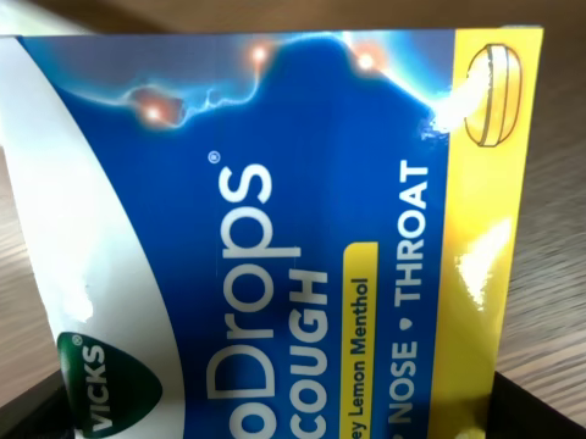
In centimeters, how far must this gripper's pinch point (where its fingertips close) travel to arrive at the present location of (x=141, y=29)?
14.1

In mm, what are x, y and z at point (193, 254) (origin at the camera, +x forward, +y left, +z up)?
(59, 15, -5)

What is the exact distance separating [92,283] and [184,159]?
24 millimetres

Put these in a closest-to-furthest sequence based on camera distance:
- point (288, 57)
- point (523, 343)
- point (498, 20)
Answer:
point (288, 57), point (498, 20), point (523, 343)

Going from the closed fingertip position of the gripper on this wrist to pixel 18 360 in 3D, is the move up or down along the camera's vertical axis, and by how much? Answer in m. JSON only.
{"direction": "down", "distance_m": 0.037}

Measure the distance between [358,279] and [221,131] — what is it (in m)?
0.03

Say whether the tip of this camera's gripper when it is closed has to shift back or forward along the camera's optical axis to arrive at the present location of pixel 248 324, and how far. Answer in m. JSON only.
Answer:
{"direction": "back", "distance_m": 0.034}

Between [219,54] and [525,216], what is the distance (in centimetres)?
15.2

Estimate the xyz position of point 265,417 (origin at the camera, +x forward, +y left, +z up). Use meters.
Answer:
(0.065, 0.005, -0.033)

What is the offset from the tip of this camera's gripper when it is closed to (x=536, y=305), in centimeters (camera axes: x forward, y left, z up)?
(7.5, -10.5, -0.2)

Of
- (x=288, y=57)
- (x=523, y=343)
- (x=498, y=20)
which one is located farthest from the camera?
(x=523, y=343)

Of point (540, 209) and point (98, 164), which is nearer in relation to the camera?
point (98, 164)

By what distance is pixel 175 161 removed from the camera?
5.6 cm

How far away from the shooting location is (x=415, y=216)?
0.192 feet

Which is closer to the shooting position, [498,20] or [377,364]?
[377,364]

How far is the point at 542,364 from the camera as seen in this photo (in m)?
0.17

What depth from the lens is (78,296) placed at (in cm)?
6.0

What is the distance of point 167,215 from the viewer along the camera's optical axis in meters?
0.06

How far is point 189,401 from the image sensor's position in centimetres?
6.4

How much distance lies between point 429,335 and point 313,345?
0.02 meters

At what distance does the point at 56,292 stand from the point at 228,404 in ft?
0.11

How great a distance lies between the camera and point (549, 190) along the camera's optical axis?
158 millimetres

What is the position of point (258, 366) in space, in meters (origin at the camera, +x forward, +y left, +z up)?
(0.063, 0.006, -0.023)

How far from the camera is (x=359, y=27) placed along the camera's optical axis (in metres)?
0.15

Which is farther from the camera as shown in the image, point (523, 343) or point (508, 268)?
point (523, 343)

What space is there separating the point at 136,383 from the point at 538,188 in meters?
0.16

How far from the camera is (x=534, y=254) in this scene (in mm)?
165
